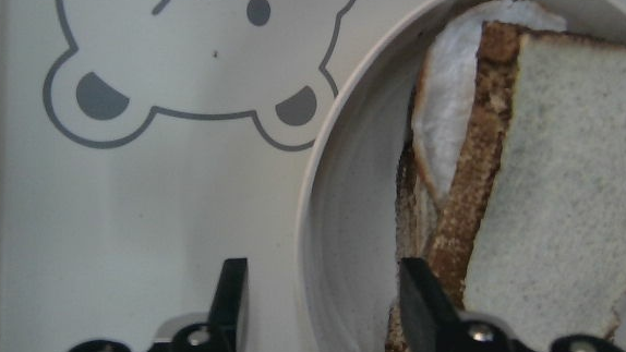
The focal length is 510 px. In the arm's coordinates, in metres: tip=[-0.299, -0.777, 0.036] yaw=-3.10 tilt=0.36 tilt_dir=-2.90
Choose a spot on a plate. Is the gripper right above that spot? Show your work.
Plate: pixel (347, 226)
Going straight down, the gripper lands at: (282, 252)
Error right in the image ≈ 0.028 m
Error up in the image ≈ 0.008 m
Image right, in the arm's axes = (cos(yaw), sin(yaw)) = (cos(-3.10), sin(-3.10)) = (-0.999, -0.042)
Image up, in the arm's axes = (-sin(yaw), cos(yaw)) = (0.042, -0.999)
Move = error right × image right + error up × image up = 0.028 × (-0.999, -0.042) + 0.008 × (0.042, -0.999) = (-0.028, -0.009) m
New position = tip + move = (-0.299, -0.777) + (-0.028, -0.009) = (-0.327, -0.786) m
Length of the move = √((-0.028)² + (-0.009)²) = 0.029 m
Lined up (within 0.02 m)? 0.029 ≥ 0.02, so no
